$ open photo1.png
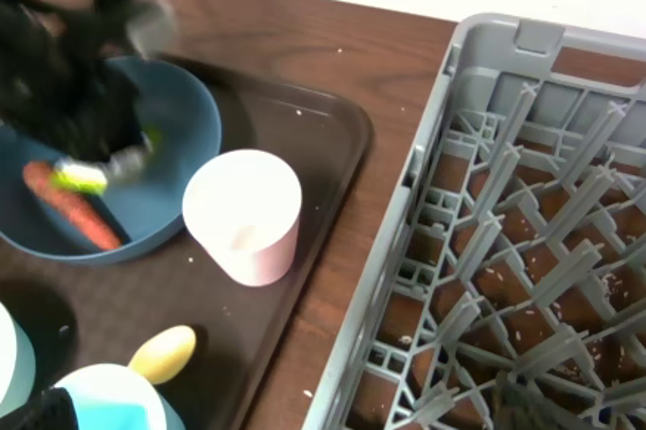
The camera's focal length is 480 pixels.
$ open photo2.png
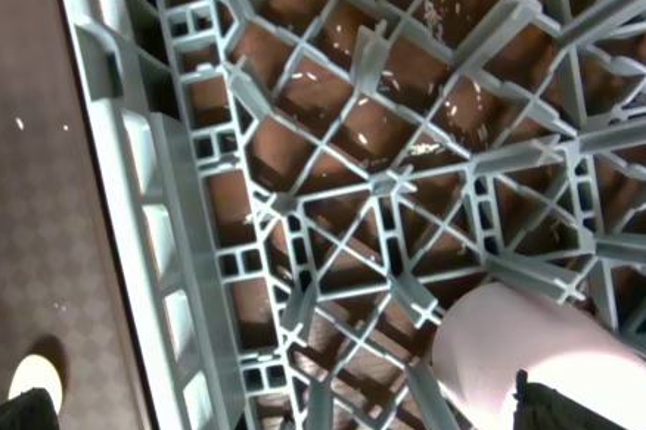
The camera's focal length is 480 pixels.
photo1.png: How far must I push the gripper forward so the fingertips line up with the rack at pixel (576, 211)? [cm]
23.2
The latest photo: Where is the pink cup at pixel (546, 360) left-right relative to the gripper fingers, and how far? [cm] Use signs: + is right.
+9.6
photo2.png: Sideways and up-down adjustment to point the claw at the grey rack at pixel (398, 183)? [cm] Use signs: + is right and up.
+6.3, +0.1
